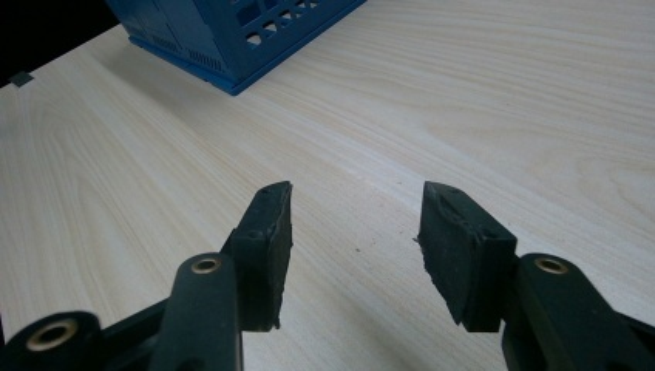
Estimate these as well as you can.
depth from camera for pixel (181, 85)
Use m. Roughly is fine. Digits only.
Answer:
0.31
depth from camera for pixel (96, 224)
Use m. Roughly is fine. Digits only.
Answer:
0.22
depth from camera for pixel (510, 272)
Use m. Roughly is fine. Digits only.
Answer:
0.07
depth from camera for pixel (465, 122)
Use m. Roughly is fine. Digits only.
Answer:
0.20
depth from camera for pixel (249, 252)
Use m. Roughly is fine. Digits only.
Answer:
0.07
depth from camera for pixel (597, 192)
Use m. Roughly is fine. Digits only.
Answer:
0.15
